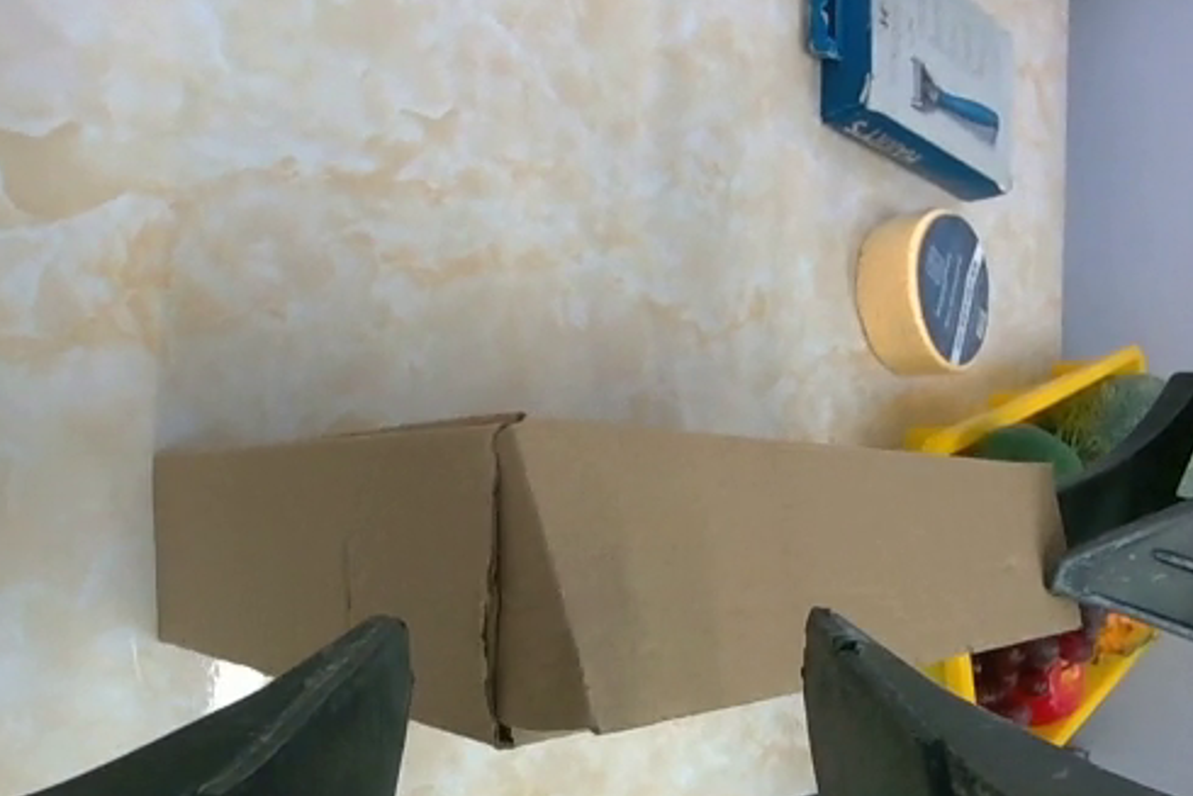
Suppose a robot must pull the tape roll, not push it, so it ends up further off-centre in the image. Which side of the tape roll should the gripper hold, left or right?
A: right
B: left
A: right
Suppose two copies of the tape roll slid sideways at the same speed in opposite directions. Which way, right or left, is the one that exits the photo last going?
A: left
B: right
A: left
